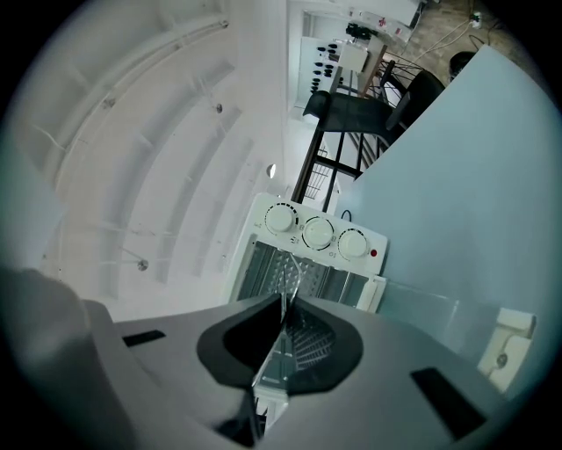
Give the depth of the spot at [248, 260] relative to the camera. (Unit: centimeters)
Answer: The spot at [248, 260] sits about 21.4 cm away.
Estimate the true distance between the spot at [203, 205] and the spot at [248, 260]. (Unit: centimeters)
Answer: It's about 401.6 cm.
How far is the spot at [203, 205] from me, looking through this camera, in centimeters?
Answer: About 344.9 cm from the camera.
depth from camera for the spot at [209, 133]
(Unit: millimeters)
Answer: Maybe 2684 mm.
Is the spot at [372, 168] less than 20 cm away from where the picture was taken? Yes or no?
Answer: No.
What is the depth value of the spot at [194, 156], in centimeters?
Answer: Looks like 260.3 cm.
